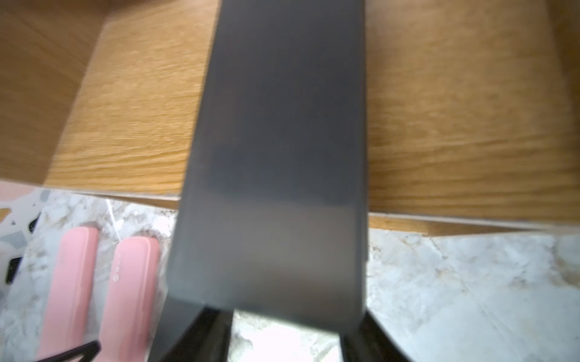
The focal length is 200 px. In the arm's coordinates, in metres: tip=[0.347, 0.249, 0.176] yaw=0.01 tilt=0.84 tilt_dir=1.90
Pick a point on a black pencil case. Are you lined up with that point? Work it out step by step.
Black pencil case: pixel (276, 141)
Spot straight below the gripper: (287, 296)
Offset right in the image ≈ 0.009 m (as if seen from straight overhead; perspective puts the point's pixel left of the landing spot)
Offset up in the image ≈ 0.055 m
Image right, in the arm's axes = (cos(yaw), sin(yaw)) = (cos(0.01), sin(0.01)) = (1.000, 0.010)
Image up, in the arm's axes = (-sin(yaw), cos(yaw)) = (-0.010, 1.000)
Move = offset right × image right + offset up × image up = 0.009 × (1.000, 0.010) + 0.055 × (-0.010, 1.000) = (0.008, 0.055) m
Target = tip + move = (0.347, 0.249) + (0.008, 0.055) = (0.355, 0.304) m
Distance to move = √(0.008² + 0.055²) = 0.056 m
Lined up (within 0.02 m)? 0.056 ≥ 0.02, so no
